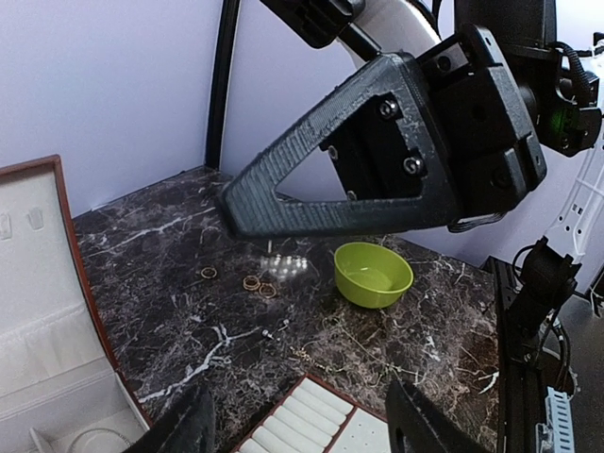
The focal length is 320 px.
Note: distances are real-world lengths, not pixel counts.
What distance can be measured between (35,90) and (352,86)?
51.9cm

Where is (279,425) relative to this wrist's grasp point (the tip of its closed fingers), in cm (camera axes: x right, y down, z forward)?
(-1.5, 11.5, 15.1)

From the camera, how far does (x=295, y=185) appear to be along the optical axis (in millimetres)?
760

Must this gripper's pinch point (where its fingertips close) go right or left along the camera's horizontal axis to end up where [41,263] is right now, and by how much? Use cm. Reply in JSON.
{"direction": "left", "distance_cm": 18.2}

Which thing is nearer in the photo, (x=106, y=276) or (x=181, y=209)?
(x=106, y=276)

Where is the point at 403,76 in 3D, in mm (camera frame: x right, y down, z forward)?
(39, -53, 102)

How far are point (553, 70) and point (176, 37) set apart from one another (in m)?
0.668

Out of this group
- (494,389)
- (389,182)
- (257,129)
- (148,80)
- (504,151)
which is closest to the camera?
(504,151)

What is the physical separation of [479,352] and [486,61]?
0.412 metres

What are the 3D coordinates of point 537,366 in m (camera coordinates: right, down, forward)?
(0.347, 0.197, 0.341)

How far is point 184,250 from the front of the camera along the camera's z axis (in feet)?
1.544

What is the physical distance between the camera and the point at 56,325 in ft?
0.634

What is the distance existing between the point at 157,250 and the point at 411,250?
1.456 feet

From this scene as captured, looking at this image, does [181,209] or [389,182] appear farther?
[181,209]

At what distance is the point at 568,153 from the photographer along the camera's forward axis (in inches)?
6.11

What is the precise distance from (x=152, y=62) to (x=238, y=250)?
418 millimetres

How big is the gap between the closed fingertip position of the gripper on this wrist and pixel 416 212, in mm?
71

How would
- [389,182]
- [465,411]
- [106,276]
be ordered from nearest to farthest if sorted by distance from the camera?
[389,182] < [465,411] < [106,276]

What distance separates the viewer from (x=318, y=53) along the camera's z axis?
0.627 meters

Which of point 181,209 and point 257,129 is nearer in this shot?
point 181,209

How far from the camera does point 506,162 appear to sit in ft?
0.290

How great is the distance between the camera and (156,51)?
54.4 centimetres

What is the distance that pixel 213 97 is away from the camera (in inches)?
29.74

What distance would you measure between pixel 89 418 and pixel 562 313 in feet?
2.416

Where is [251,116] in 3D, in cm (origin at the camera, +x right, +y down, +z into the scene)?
(-10.4, -27.4, 76.2)

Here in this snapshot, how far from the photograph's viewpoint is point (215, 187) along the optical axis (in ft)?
2.241

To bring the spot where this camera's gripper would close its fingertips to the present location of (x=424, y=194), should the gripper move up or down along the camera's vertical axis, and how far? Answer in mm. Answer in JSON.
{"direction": "up", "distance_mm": 65}
